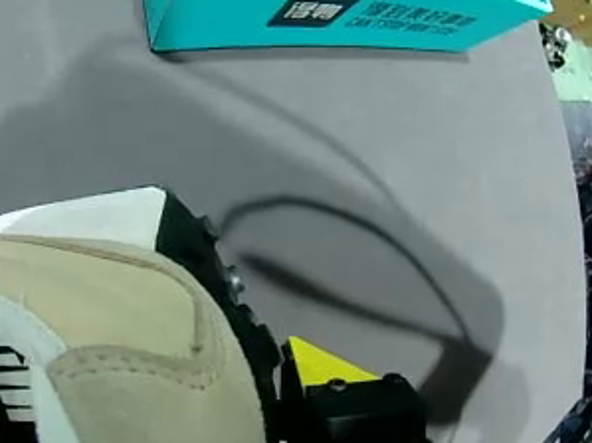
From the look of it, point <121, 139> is 280 millimeters from the camera.
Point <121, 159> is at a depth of 280 millimeters.
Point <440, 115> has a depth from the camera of 430 millimeters.
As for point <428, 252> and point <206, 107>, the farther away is point <428, 252>.
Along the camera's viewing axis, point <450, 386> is 426 millimeters out.
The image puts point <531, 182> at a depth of 515 millimeters.
